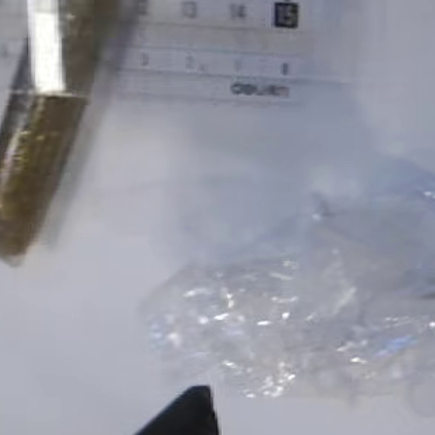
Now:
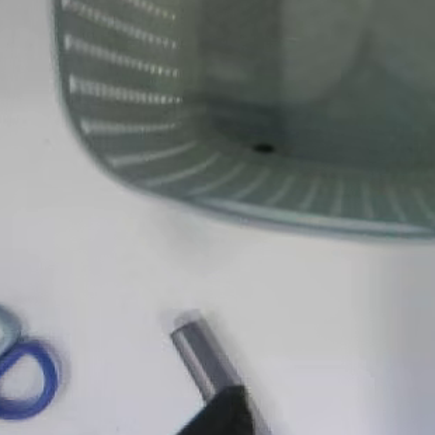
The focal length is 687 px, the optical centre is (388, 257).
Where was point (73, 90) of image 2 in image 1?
out of view
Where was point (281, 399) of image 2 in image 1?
out of view
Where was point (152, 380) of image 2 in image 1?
out of view
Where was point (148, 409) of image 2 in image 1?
out of view
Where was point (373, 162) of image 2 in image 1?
out of view
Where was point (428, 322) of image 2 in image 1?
out of view
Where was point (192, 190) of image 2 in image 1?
out of view
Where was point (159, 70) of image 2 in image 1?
out of view
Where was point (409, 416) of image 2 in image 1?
out of view
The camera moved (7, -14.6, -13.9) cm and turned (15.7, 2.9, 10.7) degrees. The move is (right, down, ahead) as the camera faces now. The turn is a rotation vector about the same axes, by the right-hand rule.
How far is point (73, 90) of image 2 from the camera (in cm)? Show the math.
Match in image 1: out of view, so can't triangulate
Estimated depth ≈ 19.2 cm
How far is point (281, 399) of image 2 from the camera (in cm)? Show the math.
Match in image 1: out of view, so can't triangulate
Estimated depth ≈ 29.5 cm
